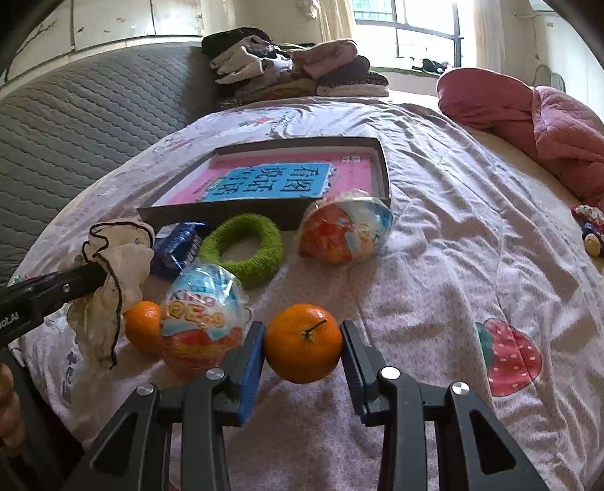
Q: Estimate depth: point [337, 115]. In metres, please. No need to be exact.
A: It's roughly 0.61 metres from the lens.
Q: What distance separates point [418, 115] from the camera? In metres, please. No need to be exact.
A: I'd say 0.60 metres.
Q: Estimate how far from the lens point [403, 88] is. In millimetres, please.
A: Roughly 2164 millimetres.
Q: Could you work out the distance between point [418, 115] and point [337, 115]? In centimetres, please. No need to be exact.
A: It's about 26 centimetres.
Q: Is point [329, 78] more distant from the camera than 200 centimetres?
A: nope
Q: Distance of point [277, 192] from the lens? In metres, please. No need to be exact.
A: It's about 0.28 metres away.
